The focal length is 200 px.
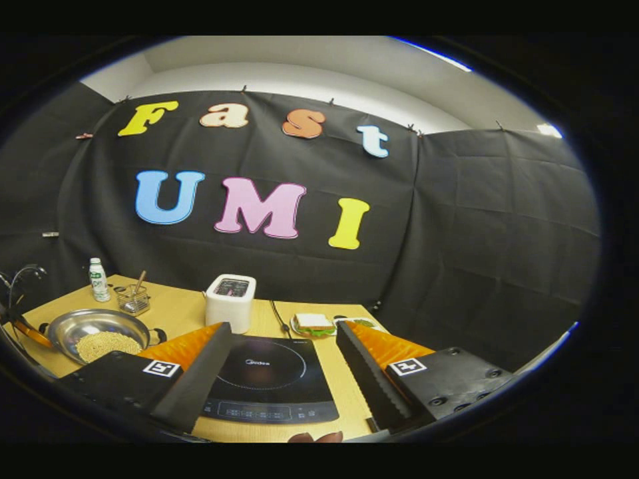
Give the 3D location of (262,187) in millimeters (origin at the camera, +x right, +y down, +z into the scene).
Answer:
(-231, -251, 804)

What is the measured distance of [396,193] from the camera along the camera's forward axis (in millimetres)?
983

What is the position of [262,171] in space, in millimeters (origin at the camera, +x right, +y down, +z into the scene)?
(-230, -337, 794)

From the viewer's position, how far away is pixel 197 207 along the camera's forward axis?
2.428 ft

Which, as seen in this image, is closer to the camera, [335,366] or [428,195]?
[335,366]

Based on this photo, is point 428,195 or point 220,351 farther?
point 428,195

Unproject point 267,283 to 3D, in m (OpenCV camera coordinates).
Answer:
(-0.231, 0.225, 0.866)

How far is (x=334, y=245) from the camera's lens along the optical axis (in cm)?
92.2

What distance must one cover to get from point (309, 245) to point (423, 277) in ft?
2.067

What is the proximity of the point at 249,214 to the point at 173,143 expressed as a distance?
591 mm

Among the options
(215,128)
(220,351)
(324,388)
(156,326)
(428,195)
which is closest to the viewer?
(220,351)

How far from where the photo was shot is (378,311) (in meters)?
1.066

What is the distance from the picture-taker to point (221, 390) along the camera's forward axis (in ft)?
0.668

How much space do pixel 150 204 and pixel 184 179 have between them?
216 mm

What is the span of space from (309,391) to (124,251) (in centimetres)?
104.7

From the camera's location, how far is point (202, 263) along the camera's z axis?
2.548 ft

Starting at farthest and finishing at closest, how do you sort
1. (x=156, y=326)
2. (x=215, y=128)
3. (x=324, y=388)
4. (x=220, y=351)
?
(x=215, y=128) → (x=156, y=326) → (x=324, y=388) → (x=220, y=351)

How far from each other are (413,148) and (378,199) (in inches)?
20.58

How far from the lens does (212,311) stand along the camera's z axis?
0.421 m

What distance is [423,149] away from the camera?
96.4 centimetres

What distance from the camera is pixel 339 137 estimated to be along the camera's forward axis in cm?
86.2

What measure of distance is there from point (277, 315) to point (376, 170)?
86.9 cm

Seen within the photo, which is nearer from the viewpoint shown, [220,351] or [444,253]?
[220,351]
